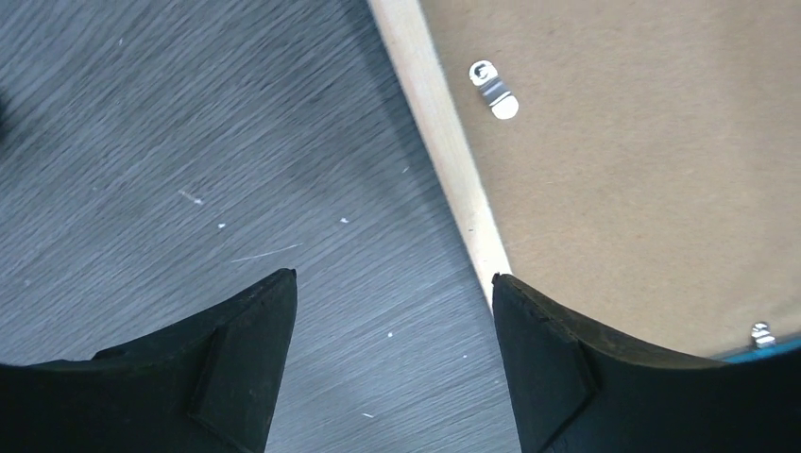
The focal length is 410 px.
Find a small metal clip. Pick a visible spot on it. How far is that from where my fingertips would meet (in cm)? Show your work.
Where the fingertips would meet: at (393, 278), depth ≈ 14.9 cm
Small metal clip: at (502, 101), depth ≈ 15.5 cm
Ahead = object depth − fingertip depth = 15.5 − 14.9 = 0.6 cm
Right of the fingertips ≈ 4.1 cm
Down from the fingertips ≈ -6.7 cm
Straight-line distance = √(ahead² + right² + down²) = √(0.6² + 4.1² + (-6.7)²) = 7.9 cm
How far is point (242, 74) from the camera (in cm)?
15.3
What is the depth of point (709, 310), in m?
0.21
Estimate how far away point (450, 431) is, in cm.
26.4
